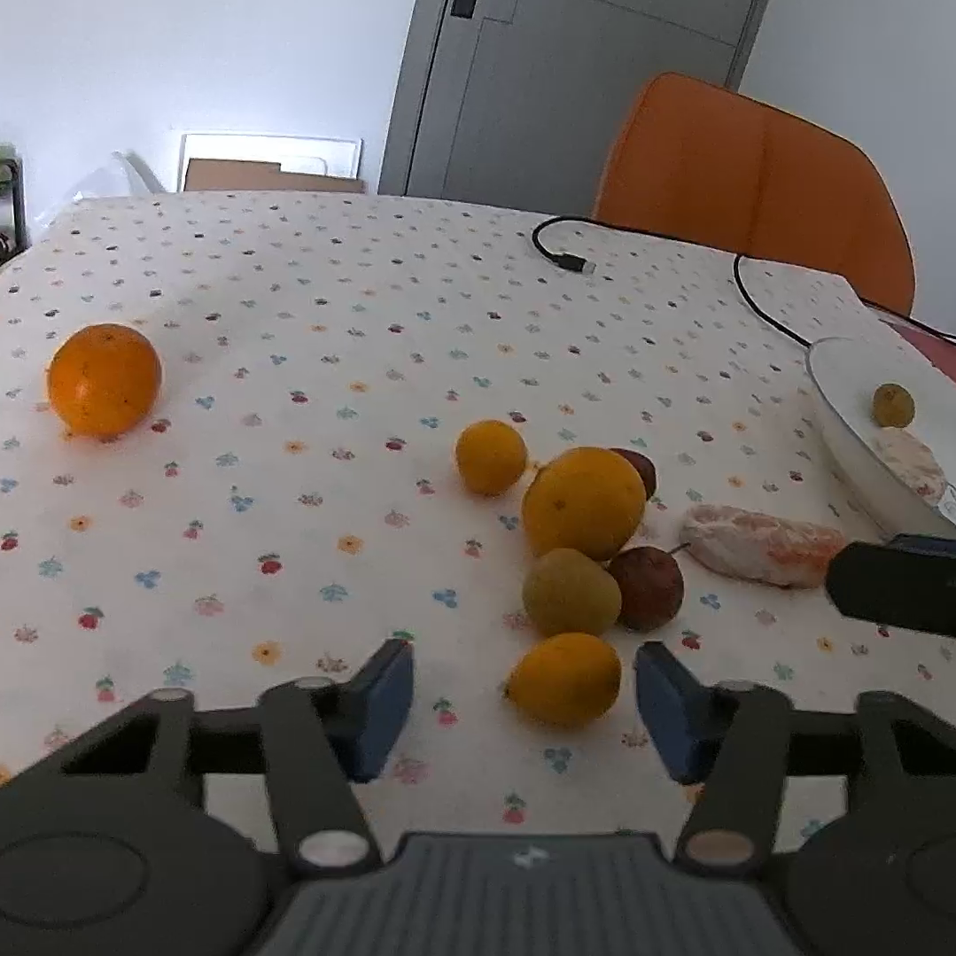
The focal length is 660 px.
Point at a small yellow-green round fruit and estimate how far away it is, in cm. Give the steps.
Pixel: (567, 594)
Edges: (523, 592), (619, 592)
Span in the image = 619 - 523 = 96 px
True span ~ 2.7 cm
Distance from the camera = focal length * true span / span in the image = 660 * 2.7 / 96 = 18.6 cm
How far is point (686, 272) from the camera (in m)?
0.480
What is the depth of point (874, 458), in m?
0.247
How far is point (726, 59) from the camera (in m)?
1.442
